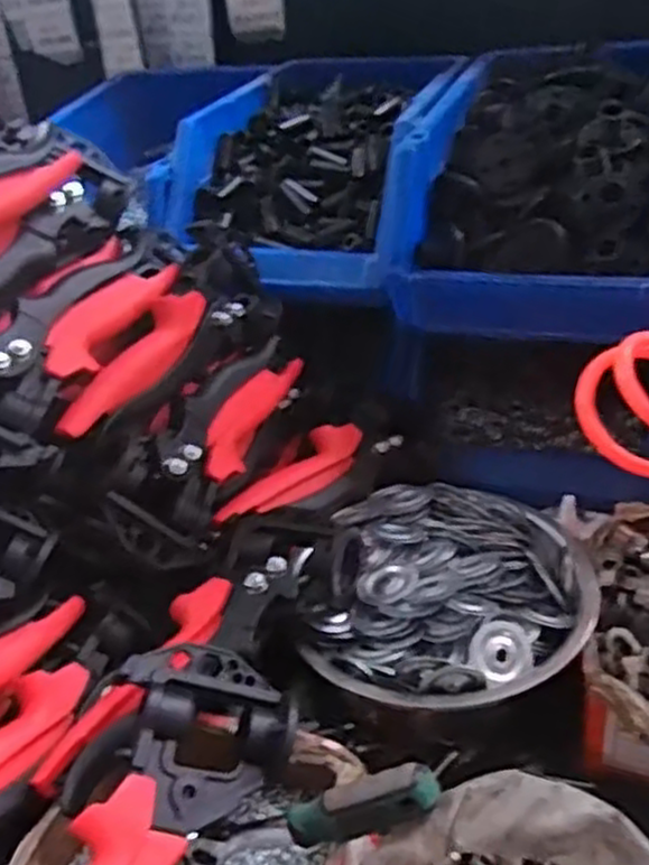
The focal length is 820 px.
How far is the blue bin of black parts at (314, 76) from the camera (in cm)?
71.4
